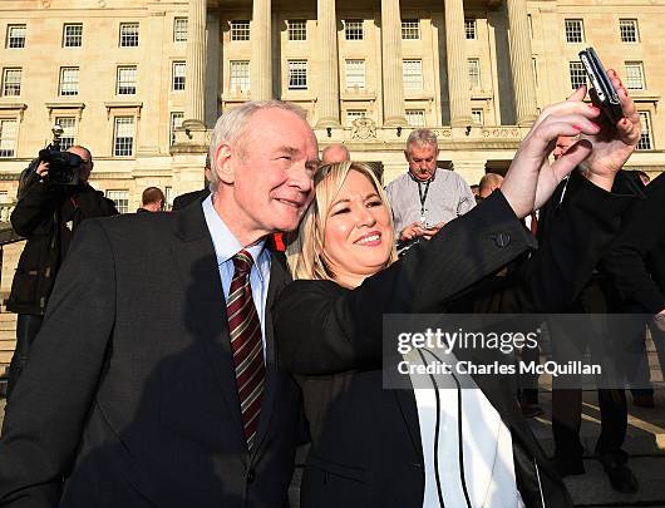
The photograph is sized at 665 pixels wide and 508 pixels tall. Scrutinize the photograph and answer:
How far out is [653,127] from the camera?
39399 mm

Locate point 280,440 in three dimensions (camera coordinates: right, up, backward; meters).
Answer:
(-0.19, -0.68, -1.85)

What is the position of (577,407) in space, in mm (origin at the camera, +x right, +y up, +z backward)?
(1844, -1153, -3896)

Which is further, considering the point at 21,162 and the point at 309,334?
the point at 21,162

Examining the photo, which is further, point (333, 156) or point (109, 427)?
point (333, 156)

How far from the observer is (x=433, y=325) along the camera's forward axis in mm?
1594

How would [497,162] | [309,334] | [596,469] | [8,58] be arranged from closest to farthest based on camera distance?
[309,334]
[596,469]
[497,162]
[8,58]

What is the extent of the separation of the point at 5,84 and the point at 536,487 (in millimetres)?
46802

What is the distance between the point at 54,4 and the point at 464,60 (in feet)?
103

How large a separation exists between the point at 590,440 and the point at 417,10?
41.2 meters

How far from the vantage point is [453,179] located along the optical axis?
20.1ft

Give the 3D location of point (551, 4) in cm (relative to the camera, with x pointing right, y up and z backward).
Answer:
(1655, 1891, -3907)

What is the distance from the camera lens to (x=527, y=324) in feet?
6.84

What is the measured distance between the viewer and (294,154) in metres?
2.09

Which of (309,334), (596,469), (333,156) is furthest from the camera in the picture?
(333,156)

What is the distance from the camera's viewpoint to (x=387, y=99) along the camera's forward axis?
33.3 m

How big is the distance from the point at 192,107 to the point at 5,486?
33065mm

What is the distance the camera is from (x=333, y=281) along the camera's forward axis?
1.90 meters

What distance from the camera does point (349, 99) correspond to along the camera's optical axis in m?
38.8

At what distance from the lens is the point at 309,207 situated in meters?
2.05

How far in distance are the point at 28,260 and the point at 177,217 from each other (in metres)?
3.86

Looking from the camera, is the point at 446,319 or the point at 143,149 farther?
the point at 143,149

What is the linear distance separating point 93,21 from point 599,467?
44.7 m
